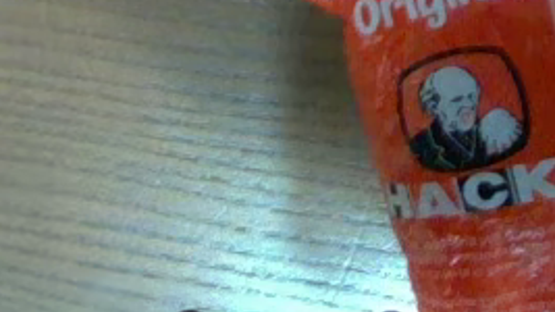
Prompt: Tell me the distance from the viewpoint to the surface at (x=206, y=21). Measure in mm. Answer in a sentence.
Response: The estimated depth of the surface at (x=206, y=21) from the camera is 130 mm.

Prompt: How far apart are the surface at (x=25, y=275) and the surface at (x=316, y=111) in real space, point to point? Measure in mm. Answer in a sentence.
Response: Taking depth into account, the surface at (x=25, y=275) and the surface at (x=316, y=111) are 75 mm apart.

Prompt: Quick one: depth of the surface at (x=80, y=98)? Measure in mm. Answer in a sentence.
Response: From the viewpoint of this photo, the surface at (x=80, y=98) is 139 mm away.

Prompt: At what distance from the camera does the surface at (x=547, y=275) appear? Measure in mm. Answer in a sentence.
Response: The distance between the lens and the surface at (x=547, y=275) is 94 mm.

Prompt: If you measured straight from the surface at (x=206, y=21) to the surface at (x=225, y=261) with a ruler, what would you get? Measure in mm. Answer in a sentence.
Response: The direct distance between the surface at (x=206, y=21) and the surface at (x=225, y=261) works out to 48 mm.

